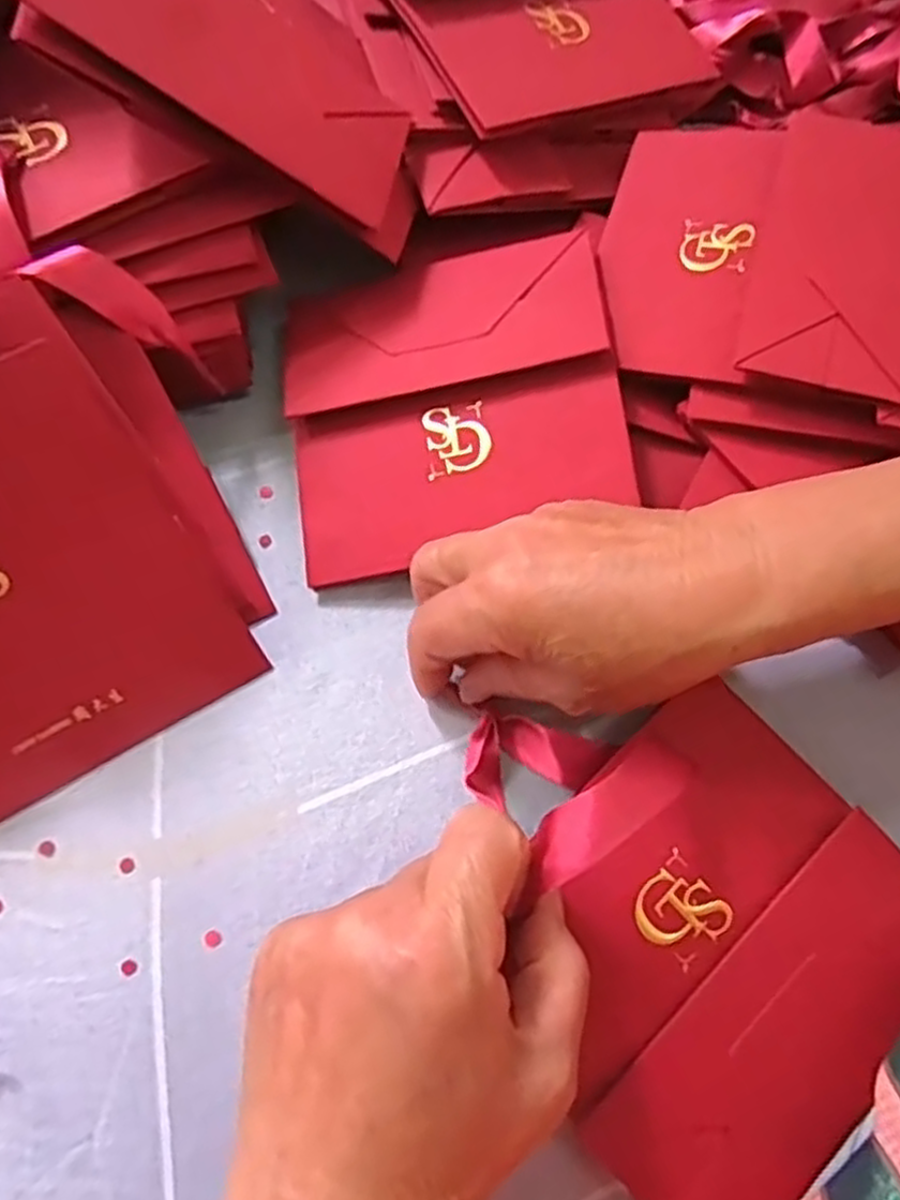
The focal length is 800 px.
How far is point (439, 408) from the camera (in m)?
0.329
